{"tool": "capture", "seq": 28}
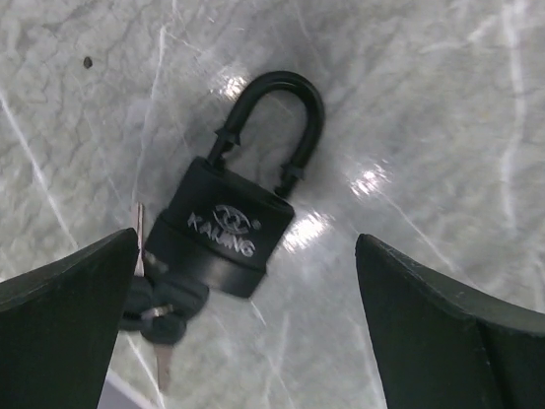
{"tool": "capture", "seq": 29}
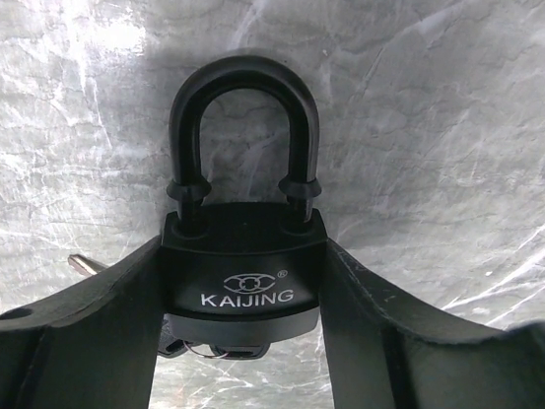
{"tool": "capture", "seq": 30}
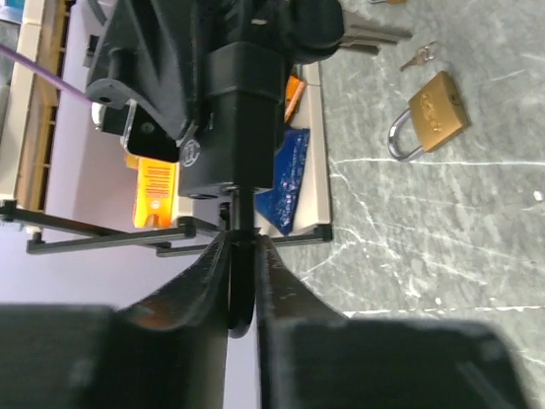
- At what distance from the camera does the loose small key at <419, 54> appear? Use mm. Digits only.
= 430
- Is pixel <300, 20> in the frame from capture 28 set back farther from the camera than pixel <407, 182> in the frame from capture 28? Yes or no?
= no
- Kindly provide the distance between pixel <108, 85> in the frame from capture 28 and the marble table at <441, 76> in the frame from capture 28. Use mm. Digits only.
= 150
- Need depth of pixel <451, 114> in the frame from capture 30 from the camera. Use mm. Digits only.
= 368
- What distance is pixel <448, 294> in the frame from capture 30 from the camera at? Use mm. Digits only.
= 382
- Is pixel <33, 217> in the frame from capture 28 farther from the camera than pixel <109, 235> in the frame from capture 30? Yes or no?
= no
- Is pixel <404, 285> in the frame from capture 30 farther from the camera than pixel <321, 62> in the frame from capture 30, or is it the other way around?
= pixel <321, 62> in the frame from capture 30
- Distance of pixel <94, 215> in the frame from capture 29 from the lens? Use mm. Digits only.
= 140
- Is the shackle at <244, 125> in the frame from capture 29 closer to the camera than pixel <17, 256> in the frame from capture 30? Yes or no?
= yes
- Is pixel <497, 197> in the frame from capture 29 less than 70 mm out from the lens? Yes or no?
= no
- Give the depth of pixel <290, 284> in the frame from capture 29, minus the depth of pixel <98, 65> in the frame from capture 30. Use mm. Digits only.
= -67
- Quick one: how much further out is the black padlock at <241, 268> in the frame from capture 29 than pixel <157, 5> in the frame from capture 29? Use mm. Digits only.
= 26
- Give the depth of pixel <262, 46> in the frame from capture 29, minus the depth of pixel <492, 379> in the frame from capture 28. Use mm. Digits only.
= 36
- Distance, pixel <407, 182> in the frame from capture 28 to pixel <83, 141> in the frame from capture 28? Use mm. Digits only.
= 158
